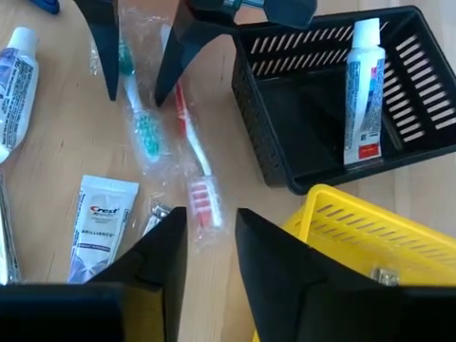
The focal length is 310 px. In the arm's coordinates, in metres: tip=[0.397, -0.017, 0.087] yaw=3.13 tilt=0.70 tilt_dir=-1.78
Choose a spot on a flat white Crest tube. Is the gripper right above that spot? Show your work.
Flat white Crest tube: at (100, 223)
Where the gripper would land: (176, 245)
Error right in the image ~ -0.048 m
Error up in the image ~ 0.011 m
Image right, in the arm's axes = (cos(yaw), sin(yaw)) = (cos(3.13), sin(3.13)) = (-1.000, 0.012)
Image up, in the arm's axes = (-sin(yaw), cos(yaw)) = (-0.012, -1.000)
Move = error right * image right + error up * image up = -0.048 * (-1.000, 0.012) + 0.011 * (-0.012, -1.000) = (0.048, -0.012) m
Goal = tip + move = (0.397, -0.017) + (0.048, -0.012) = (0.445, -0.029) m
Length of the move = sqrt(0.048**2 + (-0.012)**2) = 0.049 m
Lined up (within 0.02 m)? 0.049 >= 0.02, so no
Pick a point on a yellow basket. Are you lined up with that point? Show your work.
Yellow basket: at (377, 247)
Where the gripper would land: (176, 245)
Error right in the image ~ 0.129 m
Error up in the image ~ -0.002 m
Image right, in the arm's axes = (cos(yaw), sin(yaw)) = (cos(3.13), sin(3.13)) = (-1.000, 0.012)
Image up, in the arm's axes = (-sin(yaw), cos(yaw)) = (-0.012, -1.000)
Move = error right * image right + error up * image up = 0.129 * (-1.000, 0.012) + (-0.002) * (-0.012, -1.000) = (-0.129, 0.004) m
Goal = tip + move = (0.397, -0.017) + (-0.129, 0.004) = (0.268, -0.013) m
Length of the move = sqrt((-0.129)**2 + 0.004**2) = 0.129 m
Lined up (within 0.02 m)? 0.129 >= 0.02, so no
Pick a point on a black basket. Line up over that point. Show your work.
Black basket: at (415, 113)
Where the gripper would land: (176, 245)
Error right in the image ~ 0.183 m
Error up in the image ~ 0.100 m
Image right, in the arm's axes = (cos(yaw), sin(yaw)) = (cos(3.13), sin(3.13)) = (-1.000, 0.012)
Image up, in the arm's axes = (-sin(yaw), cos(yaw)) = (-0.012, -1.000)
Move = error right * image right + error up * image up = 0.183 * (-1.000, 0.012) + 0.100 * (-0.012, -1.000) = (-0.184, -0.098) m
Goal = tip + move = (0.397, -0.017) + (-0.184, -0.098) = (0.213, -0.115) m
Length of the move = sqrt((-0.184)**2 + (-0.098)**2) = 0.208 m
Lined up already (within 0.02 m)? 0.208 >= 0.02, so no
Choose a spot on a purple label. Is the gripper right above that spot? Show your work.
Purple label: at (7, 90)
Where the gripper would land: (176, 245)
Error right in the image ~ -0.110 m
Error up in the image ~ 0.089 m
Image right, in the arm's axes = (cos(yaw), sin(yaw)) = (cos(3.13), sin(3.13)) = (-1.000, 0.012)
Image up, in the arm's axes = (-sin(yaw), cos(yaw)) = (-0.012, -1.000)
Move = error right * image right + error up * image up = -0.110 * (-1.000, 0.012) + 0.089 * (-0.012, -1.000) = (0.109, -0.090) m
Goal = tip + move = (0.397, -0.017) + (0.109, -0.090) = (0.506, -0.107) m
Length of the move = sqrt(0.109**2 + (-0.090)**2) = 0.141 m
Lined up (within 0.02 m)? 0.141 >= 0.02, so no
